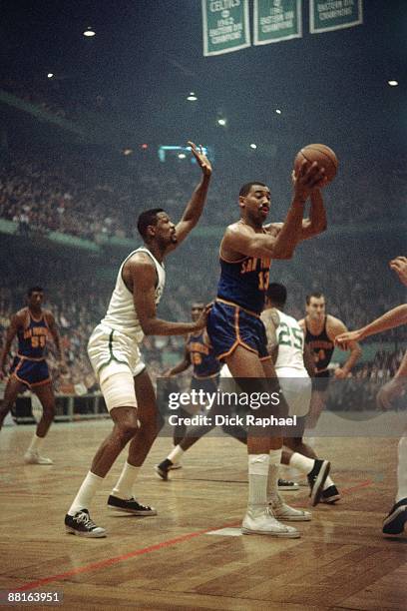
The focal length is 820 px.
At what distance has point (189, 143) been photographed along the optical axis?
5191 millimetres

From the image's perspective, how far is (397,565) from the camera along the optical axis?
3.54 m

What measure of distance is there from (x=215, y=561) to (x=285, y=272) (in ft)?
71.4

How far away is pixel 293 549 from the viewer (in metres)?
3.96

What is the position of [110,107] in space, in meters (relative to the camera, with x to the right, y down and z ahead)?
(-2.80, -5.94, 24.69)

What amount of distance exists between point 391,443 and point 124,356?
7257mm

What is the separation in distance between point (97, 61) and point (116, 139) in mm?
4568

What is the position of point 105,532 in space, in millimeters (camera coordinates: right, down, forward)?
(-531, 1226, 4445)

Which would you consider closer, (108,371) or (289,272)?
(108,371)

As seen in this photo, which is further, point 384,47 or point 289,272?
point 289,272

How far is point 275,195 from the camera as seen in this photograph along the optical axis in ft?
81.7

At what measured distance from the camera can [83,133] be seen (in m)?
24.7

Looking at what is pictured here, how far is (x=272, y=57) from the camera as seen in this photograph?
69.3ft

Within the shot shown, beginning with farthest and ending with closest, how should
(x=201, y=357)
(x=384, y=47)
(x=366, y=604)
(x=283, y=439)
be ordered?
(x=384, y=47)
(x=201, y=357)
(x=283, y=439)
(x=366, y=604)

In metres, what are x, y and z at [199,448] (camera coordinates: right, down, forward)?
(-0.06, 1.93, 11.07)

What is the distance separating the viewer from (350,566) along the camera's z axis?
354 cm

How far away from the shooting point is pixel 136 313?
488 cm

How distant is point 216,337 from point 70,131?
20784 millimetres

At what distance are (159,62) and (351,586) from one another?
18338 millimetres

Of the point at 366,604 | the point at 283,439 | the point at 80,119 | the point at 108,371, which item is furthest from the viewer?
the point at 80,119

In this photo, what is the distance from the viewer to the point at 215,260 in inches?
1007

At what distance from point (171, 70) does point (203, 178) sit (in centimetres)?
1607

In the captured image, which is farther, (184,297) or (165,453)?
(184,297)
